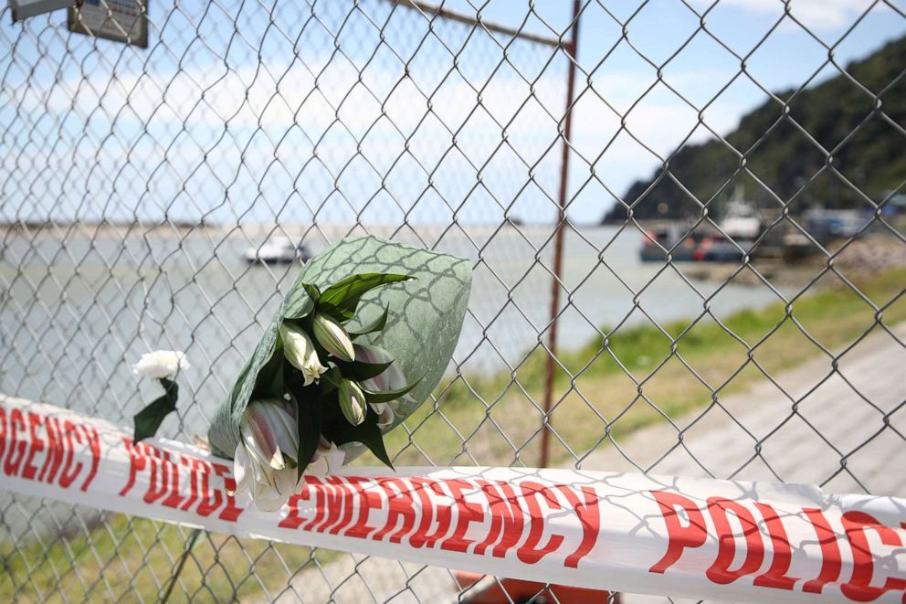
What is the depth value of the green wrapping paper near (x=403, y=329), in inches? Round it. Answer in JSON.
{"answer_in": 43}
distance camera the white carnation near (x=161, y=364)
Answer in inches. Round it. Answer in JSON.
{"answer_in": 50}
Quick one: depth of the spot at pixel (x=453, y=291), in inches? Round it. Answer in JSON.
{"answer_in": 43}
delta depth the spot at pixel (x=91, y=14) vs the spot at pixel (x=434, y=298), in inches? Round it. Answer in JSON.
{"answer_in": 14}
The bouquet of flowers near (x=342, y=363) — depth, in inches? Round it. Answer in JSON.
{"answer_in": 40}
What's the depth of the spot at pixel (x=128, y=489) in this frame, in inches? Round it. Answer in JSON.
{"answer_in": 52}
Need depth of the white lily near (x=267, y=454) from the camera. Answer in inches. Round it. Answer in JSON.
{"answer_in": 39}
